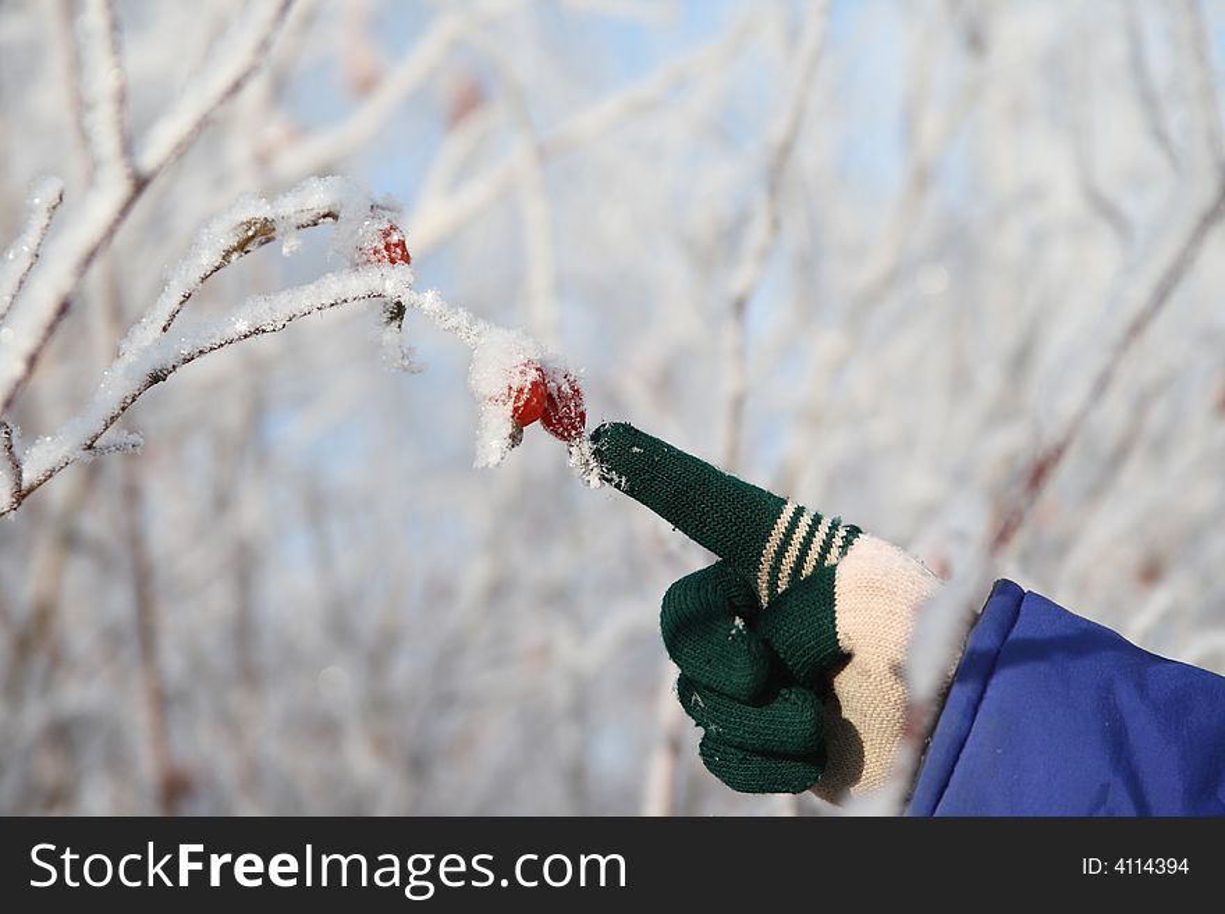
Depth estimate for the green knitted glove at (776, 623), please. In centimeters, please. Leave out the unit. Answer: 51.5
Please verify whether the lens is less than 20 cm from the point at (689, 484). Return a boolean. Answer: false
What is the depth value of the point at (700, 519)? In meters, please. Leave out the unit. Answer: 0.502
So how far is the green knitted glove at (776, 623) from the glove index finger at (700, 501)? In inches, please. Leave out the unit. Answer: 2.0
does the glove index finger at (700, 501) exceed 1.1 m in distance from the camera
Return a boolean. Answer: false
